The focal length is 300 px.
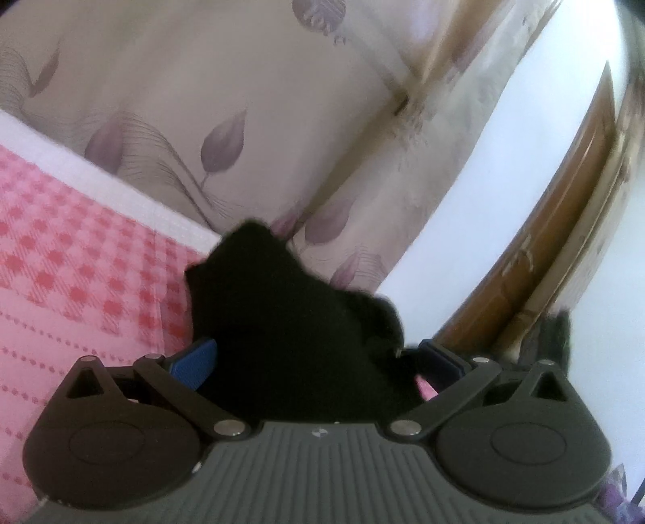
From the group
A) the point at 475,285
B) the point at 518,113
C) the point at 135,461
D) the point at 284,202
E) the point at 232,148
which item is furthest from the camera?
the point at 475,285

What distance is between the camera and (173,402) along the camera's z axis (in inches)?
2.51

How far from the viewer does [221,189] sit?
0.383m

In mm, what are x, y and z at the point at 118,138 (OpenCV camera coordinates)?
(-252, -149, 275)

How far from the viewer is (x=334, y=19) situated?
1.018 ft

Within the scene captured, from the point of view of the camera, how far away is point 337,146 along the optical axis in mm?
422

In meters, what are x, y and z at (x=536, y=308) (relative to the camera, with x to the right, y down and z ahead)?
(0.869, 0.197, 1.003)

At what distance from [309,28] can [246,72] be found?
10.6 centimetres

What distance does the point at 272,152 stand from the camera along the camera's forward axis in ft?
1.275

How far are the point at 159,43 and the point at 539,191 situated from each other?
999 mm

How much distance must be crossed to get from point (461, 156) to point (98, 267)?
1.930ft

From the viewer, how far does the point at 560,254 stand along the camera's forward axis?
989 mm

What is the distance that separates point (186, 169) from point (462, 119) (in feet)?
1.559

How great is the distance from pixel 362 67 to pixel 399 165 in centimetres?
16.8

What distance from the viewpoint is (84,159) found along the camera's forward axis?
253mm

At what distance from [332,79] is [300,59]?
2.20 inches

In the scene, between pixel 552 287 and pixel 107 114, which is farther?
pixel 552 287

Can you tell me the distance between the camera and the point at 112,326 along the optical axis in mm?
143

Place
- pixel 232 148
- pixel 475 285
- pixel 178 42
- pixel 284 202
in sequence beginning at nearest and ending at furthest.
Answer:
pixel 178 42 → pixel 232 148 → pixel 284 202 → pixel 475 285

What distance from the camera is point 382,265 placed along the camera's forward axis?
58.7 cm

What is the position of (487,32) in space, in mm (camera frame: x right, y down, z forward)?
(252, -359, 313)

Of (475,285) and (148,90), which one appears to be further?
(475,285)

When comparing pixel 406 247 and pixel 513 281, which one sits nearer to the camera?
pixel 406 247
